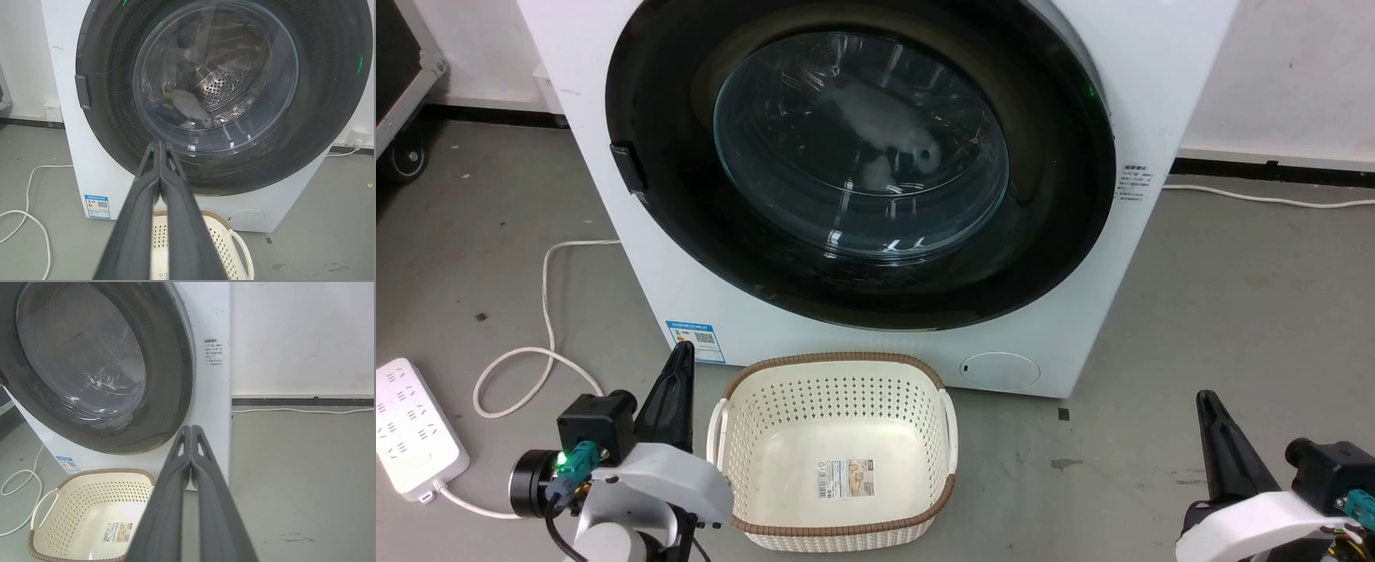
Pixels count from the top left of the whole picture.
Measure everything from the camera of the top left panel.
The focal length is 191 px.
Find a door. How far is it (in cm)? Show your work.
Pixel: (324, 97)
Edges: (79, 97), (360, 97)
Size in the image = 360 - 79 = 281 px
Real size ≈ 48.9 cm
Depth = focal length · real size / size in the image = 191 · 48.9 / 281 = 33.2 cm
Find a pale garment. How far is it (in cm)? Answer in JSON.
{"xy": [187, 107], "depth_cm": 42.7}
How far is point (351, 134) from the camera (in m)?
1.010
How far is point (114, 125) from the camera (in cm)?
39.1
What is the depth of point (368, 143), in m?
1.038
